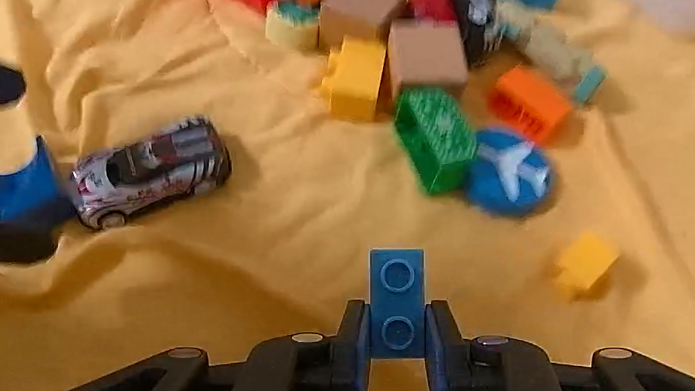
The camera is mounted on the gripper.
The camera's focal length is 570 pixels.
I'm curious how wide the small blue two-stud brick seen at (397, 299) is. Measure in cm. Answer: approximately 1.4 centimetres
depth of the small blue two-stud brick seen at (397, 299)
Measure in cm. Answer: approximately 13.4 centimetres
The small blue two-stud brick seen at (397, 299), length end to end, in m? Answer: approximately 0.026 metres
